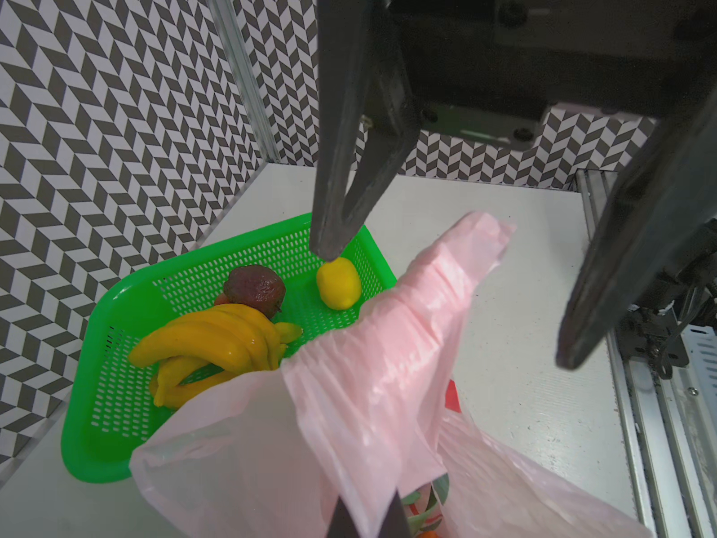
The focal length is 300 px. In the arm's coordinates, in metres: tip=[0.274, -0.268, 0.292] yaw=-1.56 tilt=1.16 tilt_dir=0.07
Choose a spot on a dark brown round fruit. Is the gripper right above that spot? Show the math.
Dark brown round fruit: at (254, 286)
Spot straight below the gripper: (397, 533)
Error right in the image ≈ -0.173 m
Error up in the image ≈ 0.256 m
Image right, in the arm's axes = (cos(yaw), sin(yaw)) = (cos(-1.56), sin(-1.56)) = (0.011, -1.000)
Image up, in the arm's axes = (-sin(yaw), cos(yaw)) = (1.000, 0.011)
Move = error right * image right + error up * image up = -0.173 * (0.011, -1.000) + 0.256 * (1.000, 0.011) = (0.254, 0.176) m
New position = tip + move = (0.274, -0.268) + (0.254, 0.176) = (0.528, -0.092) m
Distance to move = sqrt(0.254^2 + 0.176^2) = 0.309 m
Lined up (within 0.02 m)? 0.309 >= 0.02, so no
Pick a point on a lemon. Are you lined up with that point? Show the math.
Lemon: at (337, 278)
Spot straight below the gripper: (397, 533)
Error right in the image ≈ -0.058 m
Error up in the image ≈ 0.271 m
Image right, in the arm's axes = (cos(yaw), sin(yaw)) = (cos(-1.56), sin(-1.56)) = (0.011, -1.000)
Image up, in the arm's axes = (-sin(yaw), cos(yaw)) = (1.000, 0.011)
Move = error right * image right + error up * image up = -0.058 * (0.011, -1.000) + 0.271 * (1.000, 0.011) = (0.270, 0.061) m
New position = tip + move = (0.274, -0.268) + (0.270, 0.061) = (0.544, -0.207) m
Distance to move = sqrt(0.270^2 + 0.061^2) = 0.277 m
Lined up (within 0.02 m)? 0.277 >= 0.02, so no
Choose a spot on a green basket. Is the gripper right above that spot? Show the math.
Green basket: at (112, 415)
Spot straight below the gripper: (397, 533)
Error right in the image ≈ -0.311 m
Error up in the image ≈ 0.100 m
Image right, in the arm's axes = (cos(yaw), sin(yaw)) = (cos(-1.56), sin(-1.56)) = (0.011, -1.000)
Image up, in the arm's axes = (-sin(yaw), cos(yaw)) = (1.000, 0.011)
Move = error right * image right + error up * image up = -0.311 * (0.011, -1.000) + 0.100 * (1.000, 0.011) = (0.097, 0.312) m
New position = tip + move = (0.274, -0.268) + (0.097, 0.312) = (0.371, 0.044) m
Distance to move = sqrt(0.097^2 + 0.312^2) = 0.327 m
Lined up (within 0.02 m)? 0.327 >= 0.02, so no
